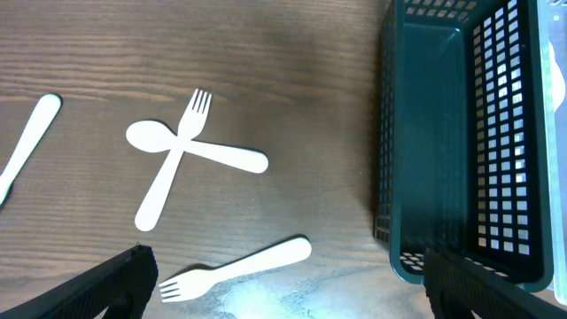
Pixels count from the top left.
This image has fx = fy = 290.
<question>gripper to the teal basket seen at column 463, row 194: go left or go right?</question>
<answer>Right</answer>
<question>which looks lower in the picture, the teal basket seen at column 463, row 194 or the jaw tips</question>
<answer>The jaw tips</answer>
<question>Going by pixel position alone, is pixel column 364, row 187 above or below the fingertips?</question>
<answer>Above</answer>
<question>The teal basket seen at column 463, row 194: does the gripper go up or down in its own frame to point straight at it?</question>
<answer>Down</answer>
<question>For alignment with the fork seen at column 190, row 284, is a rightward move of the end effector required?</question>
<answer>No</answer>
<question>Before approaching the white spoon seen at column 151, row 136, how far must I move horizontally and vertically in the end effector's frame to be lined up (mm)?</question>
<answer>Left 148 millimeters and down 44 millimeters</answer>
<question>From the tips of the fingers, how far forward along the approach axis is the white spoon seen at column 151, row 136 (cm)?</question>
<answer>About 22.5 centimeters</answer>
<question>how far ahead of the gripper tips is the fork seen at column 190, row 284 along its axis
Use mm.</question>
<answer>About 136 millimeters</answer>
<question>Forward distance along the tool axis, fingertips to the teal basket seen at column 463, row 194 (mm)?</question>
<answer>About 197 millimeters</answer>
